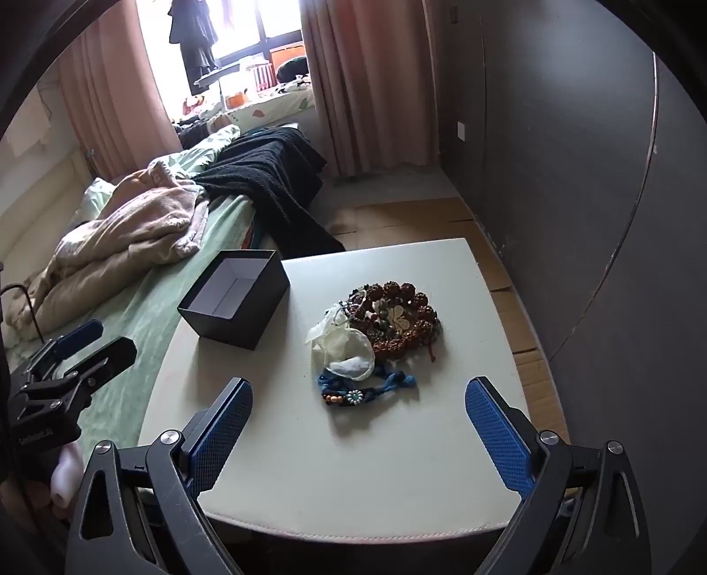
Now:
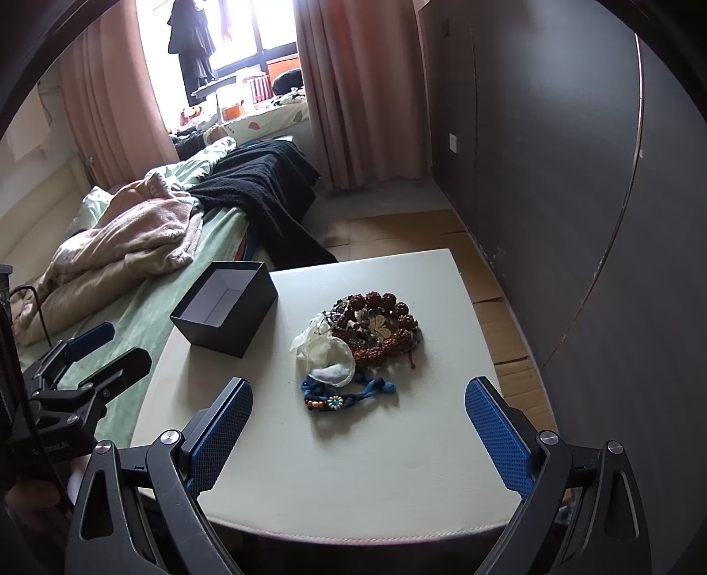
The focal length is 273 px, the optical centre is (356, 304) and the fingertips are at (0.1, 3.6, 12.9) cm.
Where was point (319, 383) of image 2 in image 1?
[337, 377]
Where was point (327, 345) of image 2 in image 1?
[344, 337]
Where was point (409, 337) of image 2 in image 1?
[429, 328]
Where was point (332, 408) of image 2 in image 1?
[351, 402]
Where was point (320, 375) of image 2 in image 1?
[338, 368]
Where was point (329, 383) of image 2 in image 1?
[348, 377]
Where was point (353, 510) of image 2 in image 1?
[373, 508]
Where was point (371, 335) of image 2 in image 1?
[390, 327]
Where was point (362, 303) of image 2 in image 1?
[380, 293]
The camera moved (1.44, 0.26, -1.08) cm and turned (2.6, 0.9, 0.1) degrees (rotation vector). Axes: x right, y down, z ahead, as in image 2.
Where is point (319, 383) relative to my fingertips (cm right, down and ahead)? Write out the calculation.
Same point in image 1: (337, 377)
Lens distortion: small
With the camera's turn undone = (337, 377) rotated by (-2.6, -0.9, -0.1) degrees = (333, 391)
Disparity in x = 333 - 319 = 14 px
Pixels from centre = 333 - 356 = -23 px
Depth = (focal length · move right - pixels from centre · move ahead) / disparity = (273 · 1.44 - (-23) · (-1.08)) / 14 = (393.12 - 24.84) / 14 = 368.28 / 14 = 26.3 cm
Right of the camera ≈ -3.8 cm
Down from the camera ≈ 7.9 cm
Offset = (right, down, depth) - fingertips = (-3.8, 7.9, 26.3) - (0.1, 3.6, 12.9) = (-3.9, 4.3, 13.4) cm
Would closing now pinch that exact spot? no
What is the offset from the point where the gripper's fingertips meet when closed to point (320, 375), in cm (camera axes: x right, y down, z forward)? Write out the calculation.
Same point in image 1: (338, 368)
Lens distortion: small
With the camera's turn undone = (338, 368) rotated by (-2.6, -0.9, -0.1) degrees = (334, 381)
Disparity in x = 334 - 320 = 14 px
Pixels from centre = 334 - 356 = -22 px
Depth = (focal length · move right - pixels from centre · move ahead) / disparity = (273 · 1.44 - (-22) · (-1.08)) / 14 = (393.12 - 23.76) / 14 = 369.36 / 14 = 26.4 cm
Right of the camera ≈ -3.7 cm
Down from the camera ≈ 7.0 cm
Offset = (right, down, depth) - fingertips = (-3.7, 7.0, 26.4) - (0.1, 3.6, 12.9) = (-3.8, 3.4, 13.5) cm
Would closing now pinch that exact spot? no
